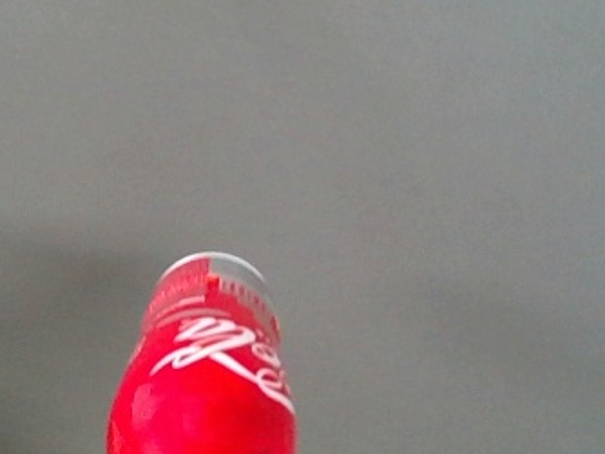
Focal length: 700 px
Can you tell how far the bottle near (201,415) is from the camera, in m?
0.139 m
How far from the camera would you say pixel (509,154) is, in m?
0.505 m
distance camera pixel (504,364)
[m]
0.550 m
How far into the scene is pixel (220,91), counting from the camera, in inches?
18.6 in
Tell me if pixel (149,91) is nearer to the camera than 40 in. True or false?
true
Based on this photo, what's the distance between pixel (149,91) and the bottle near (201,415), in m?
0.363 m
